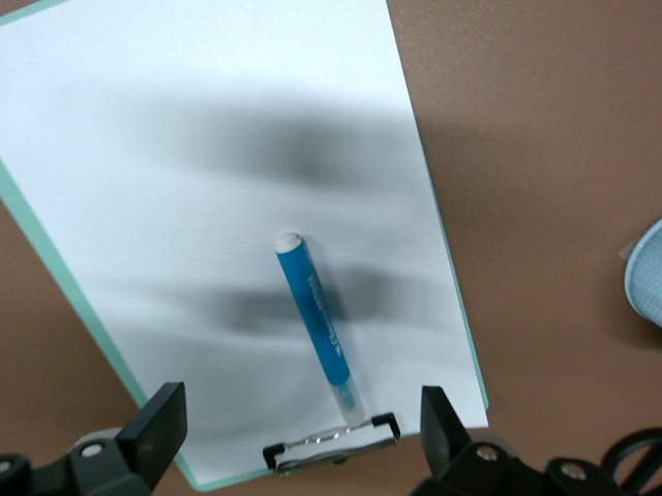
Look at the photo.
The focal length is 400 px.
Prompt: Next, the distance between the metal clip located at (331, 445) and the blue marker located at (319, 324). Use inches.
Response: 4.1 inches

Prompt: depth from camera for point (353, 238)
Use inches.
Response: 8.9 inches

Prompt: Which of these two is further from the camera: point (260, 68), the blue marker located at (319, 324)?
Response: the blue marker located at (319, 324)

Prompt: Determine whether the clipboard located at (207, 155) is positioned farther from the camera than the metal clip located at (331, 445). Answer yes or no.
Response: no

Prompt: Of the two, point (295, 469) and point (490, 212), which one is farther back?
Response: point (295, 469)

Prompt: Depth reading at point (422, 122)? Use inches.
Response: 8.2 inches

Prompt: From the camera, how far is point (420, 164)? Use inches.
Response: 8.4 inches

Prompt: Tell me the distance between the camera and point (157, 405). Use inches.
Response: 5.0 inches

